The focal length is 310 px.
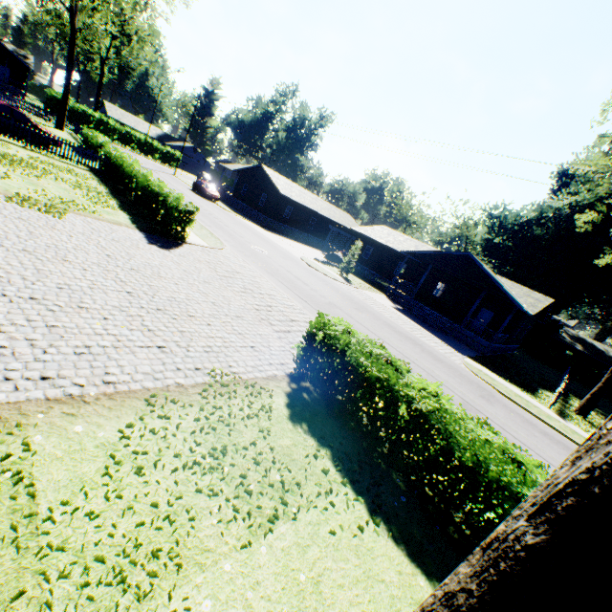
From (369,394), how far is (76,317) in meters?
6.23

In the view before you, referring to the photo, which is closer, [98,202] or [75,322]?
[75,322]

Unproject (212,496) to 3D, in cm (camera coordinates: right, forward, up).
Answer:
(-126, 413, -258)

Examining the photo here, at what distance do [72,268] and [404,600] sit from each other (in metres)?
9.62

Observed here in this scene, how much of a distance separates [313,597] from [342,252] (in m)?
41.9

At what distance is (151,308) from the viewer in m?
7.89

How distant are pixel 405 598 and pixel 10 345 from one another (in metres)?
6.91

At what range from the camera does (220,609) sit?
10.2 ft

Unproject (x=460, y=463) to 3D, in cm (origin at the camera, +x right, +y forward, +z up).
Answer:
(266, 526, -270)

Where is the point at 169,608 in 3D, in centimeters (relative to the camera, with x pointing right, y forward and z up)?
(-131, 295, -292)

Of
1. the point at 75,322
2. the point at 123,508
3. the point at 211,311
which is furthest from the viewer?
the point at 211,311

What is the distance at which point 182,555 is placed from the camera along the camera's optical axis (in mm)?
3383

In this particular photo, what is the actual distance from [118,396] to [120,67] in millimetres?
78075

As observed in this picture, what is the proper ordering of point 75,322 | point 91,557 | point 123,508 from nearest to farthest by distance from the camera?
point 91,557, point 123,508, point 75,322

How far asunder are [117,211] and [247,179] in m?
32.1

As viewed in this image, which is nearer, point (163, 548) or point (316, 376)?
point (163, 548)

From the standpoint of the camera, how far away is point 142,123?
6756 centimetres

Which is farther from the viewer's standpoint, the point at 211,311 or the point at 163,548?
the point at 211,311

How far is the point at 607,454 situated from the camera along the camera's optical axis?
1.76 m

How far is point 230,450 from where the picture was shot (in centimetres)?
495

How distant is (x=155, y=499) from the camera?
3.78 meters

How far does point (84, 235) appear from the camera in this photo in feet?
33.5

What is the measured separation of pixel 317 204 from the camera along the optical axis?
151 feet
